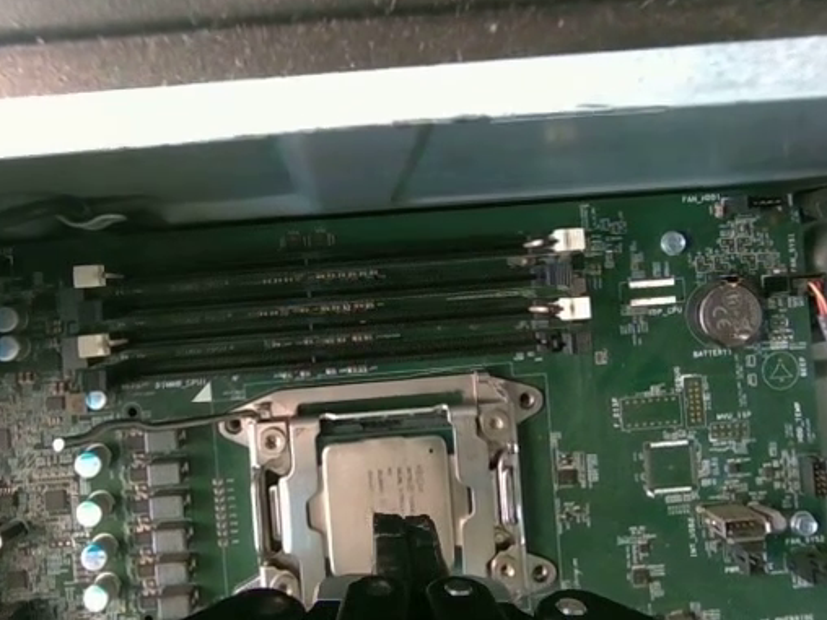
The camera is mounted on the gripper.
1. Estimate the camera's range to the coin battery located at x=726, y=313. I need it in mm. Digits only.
203
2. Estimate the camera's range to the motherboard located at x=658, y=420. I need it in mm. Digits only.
208
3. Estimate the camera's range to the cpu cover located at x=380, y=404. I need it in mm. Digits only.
204
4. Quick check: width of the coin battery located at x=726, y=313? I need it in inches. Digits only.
0.9
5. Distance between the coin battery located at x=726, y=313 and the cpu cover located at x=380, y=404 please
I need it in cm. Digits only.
11.4
